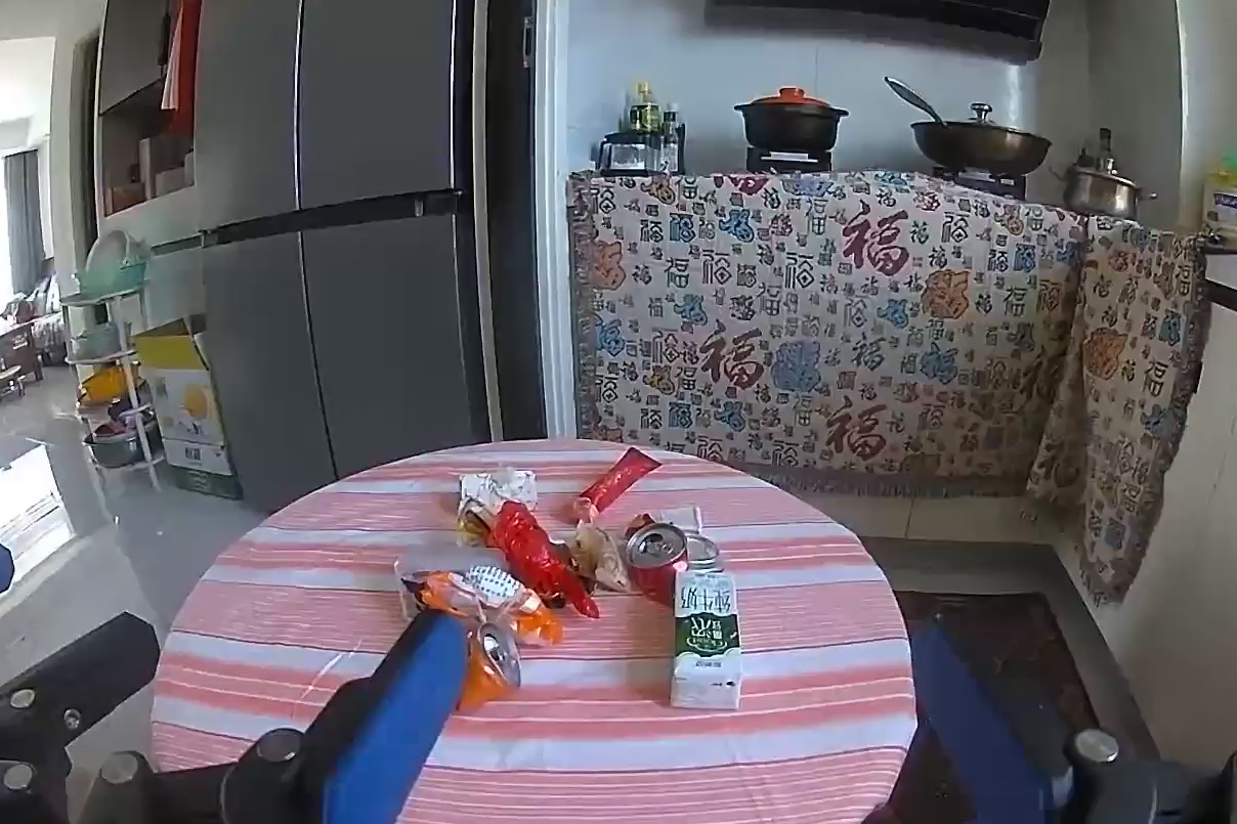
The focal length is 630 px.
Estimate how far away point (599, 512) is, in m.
0.642
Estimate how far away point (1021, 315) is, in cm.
102.5
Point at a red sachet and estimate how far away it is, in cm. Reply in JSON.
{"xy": [535, 558], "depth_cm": 48.4}
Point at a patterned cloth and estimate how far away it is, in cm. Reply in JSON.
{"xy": [825, 332], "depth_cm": 108.9}
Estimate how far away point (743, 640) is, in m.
0.470
